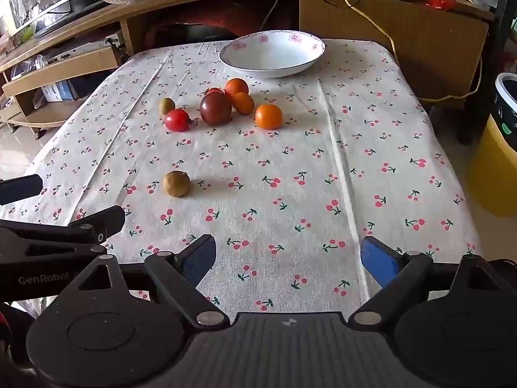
For my lab report, what is the width of the orange at (x=268, y=114)?
Options: 4.8 centimetres | 3.1 centimetres
-> 3.1 centimetres
I'd like to know which is nearer the camera: the brown fruit at (x=176, y=181) or the orange at (x=268, y=114).
Options: the brown fruit | the orange
-> the brown fruit
